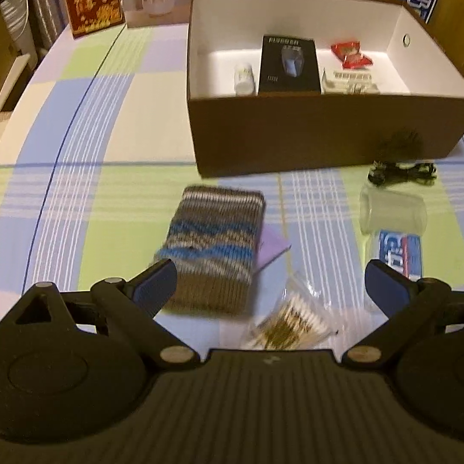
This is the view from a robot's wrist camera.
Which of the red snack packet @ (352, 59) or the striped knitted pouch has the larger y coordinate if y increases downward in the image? the striped knitted pouch
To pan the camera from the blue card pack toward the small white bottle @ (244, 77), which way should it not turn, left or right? right
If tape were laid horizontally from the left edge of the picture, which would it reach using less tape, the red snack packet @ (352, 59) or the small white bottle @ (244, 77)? the small white bottle
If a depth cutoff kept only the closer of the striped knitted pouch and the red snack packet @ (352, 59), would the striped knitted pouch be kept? yes
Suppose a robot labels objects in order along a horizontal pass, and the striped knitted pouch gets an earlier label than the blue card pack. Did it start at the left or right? left
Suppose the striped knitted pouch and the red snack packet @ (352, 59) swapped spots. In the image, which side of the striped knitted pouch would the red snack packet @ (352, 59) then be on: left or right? left
